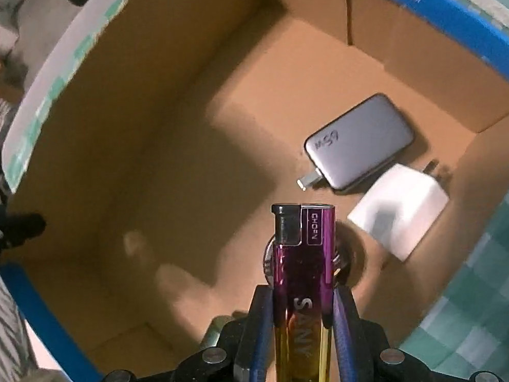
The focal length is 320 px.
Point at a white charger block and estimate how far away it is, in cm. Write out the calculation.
Pixel: (404, 202)
Endpoints: (375, 239), (426, 174)
Apparent span = √((426 − 375)² + (239 − 174)²) = 83 px
True span ≈ 5.0 cm
Distance from the camera = focal length × true span ÷ apparent span = 320 × 5.0 ÷ 83 = 19.3 cm
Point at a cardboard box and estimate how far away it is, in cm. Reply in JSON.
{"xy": [167, 149], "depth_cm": 24.9}
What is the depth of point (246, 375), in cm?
7.1
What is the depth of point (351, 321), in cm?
9.4
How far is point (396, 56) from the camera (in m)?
0.198
